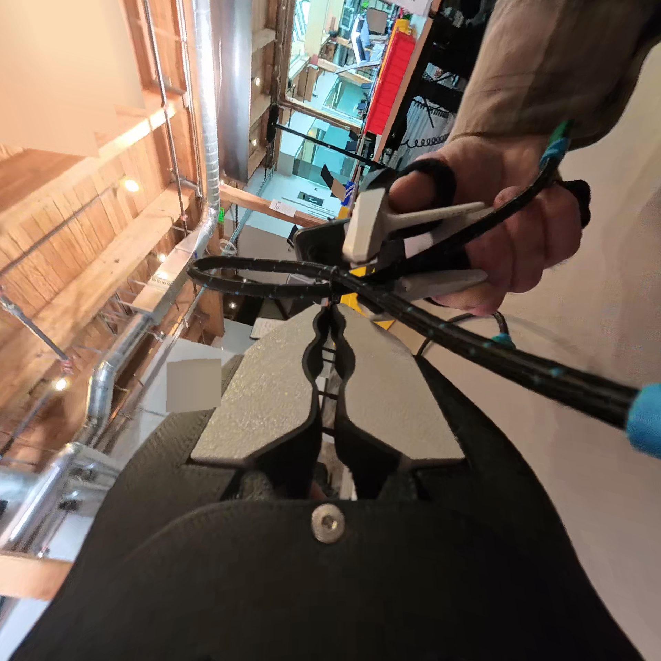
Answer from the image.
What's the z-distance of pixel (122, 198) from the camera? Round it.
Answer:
11 ft
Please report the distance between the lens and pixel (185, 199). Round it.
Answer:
14 ft
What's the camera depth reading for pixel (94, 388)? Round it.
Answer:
10 ft
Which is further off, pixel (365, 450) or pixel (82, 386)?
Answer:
pixel (82, 386)
